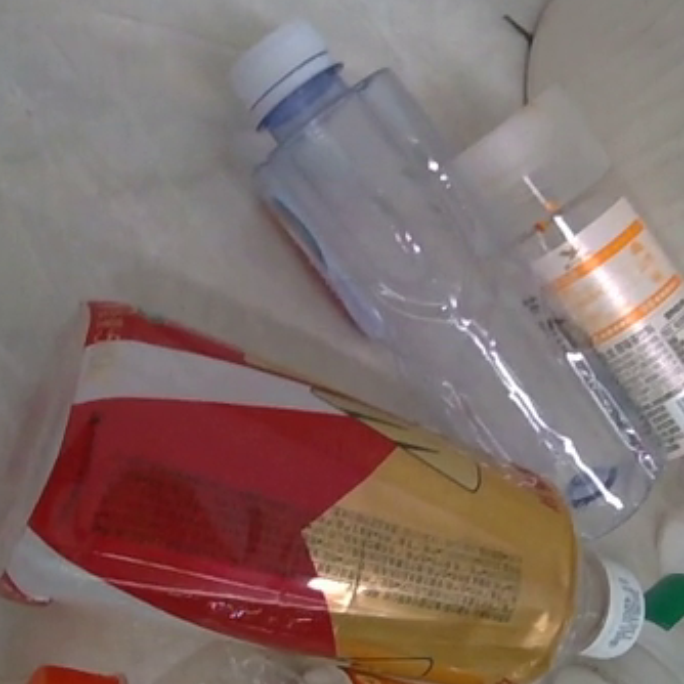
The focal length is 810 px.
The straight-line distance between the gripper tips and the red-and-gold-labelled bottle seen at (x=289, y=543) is 80 mm.
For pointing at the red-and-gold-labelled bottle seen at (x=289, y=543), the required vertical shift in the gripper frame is down.
